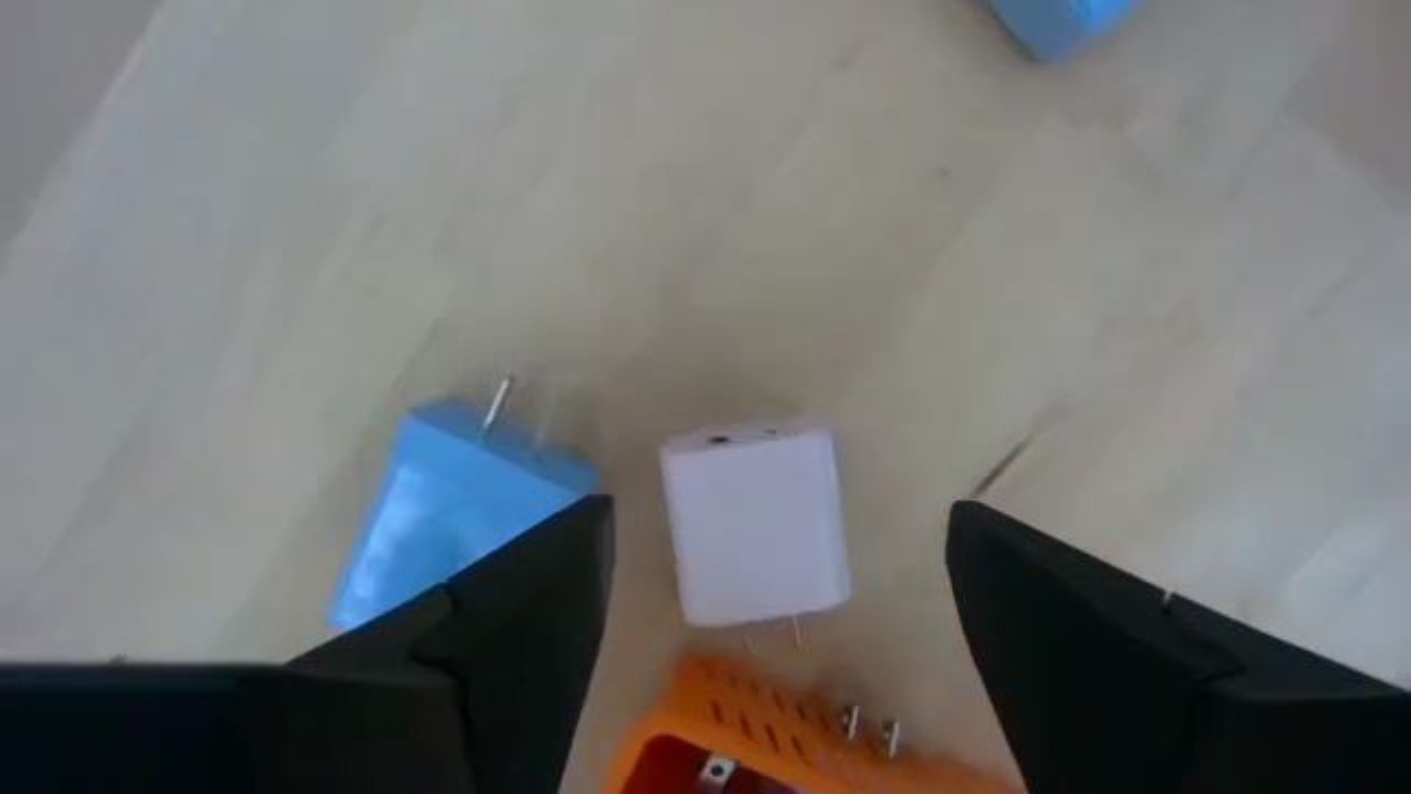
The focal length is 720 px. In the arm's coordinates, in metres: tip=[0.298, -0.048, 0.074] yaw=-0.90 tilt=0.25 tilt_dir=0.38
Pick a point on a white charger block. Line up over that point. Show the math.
White charger block: at (752, 473)
Spot straight below the gripper: (740, 462)
Error right in the image: about 0.003 m
Error up in the image: about -0.002 m
Image right, in the arm's axes = (cos(yaw), sin(yaw)) = (cos(-0.90), sin(-0.90)) = (0.622, -0.783)
Image up, in the arm's axes = (-sin(yaw), cos(yaw)) = (0.783, 0.622)
Move = error right * image right + error up * image up = 0.003 * (0.622, -0.783) + (-0.002) * (0.783, 0.622) = (0.000, -0.004) m
Target = tip + move = (0.298, -0.048) + (0.000, -0.004) = (0.298, -0.052) m
Distance to move = sqrt(0.000^2 + (-0.004)^2) = 0.004 m
Already lined up (within 0.02 m)? 0.004 < 0.02, so yes
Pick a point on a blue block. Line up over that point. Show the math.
Blue block: at (472, 486)
Spot straight below the gripper: (740, 462)
Error right in the image: about -0.060 m
Error up in the image: about -0.005 m
Image right, in the arm's axes = (cos(yaw), sin(yaw)) = (cos(-0.90), sin(-0.90)) = (0.622, -0.783)
Image up, in the arm's axes = (-sin(yaw), cos(yaw)) = (0.783, 0.622)
Move = error right * image right + error up * image up = -0.060 * (0.622, -0.783) + (-0.005) * (0.783, 0.622) = (-0.041, 0.044) m
Target = tip + move = (0.298, -0.048) + (-0.041, 0.044) = (0.257, -0.004) m
Distance to move = sqrt((-0.041)^2 + 0.044^2) = 0.060 m
Already lined up (within 0.02 m)? 0.060 >= 0.02, so no
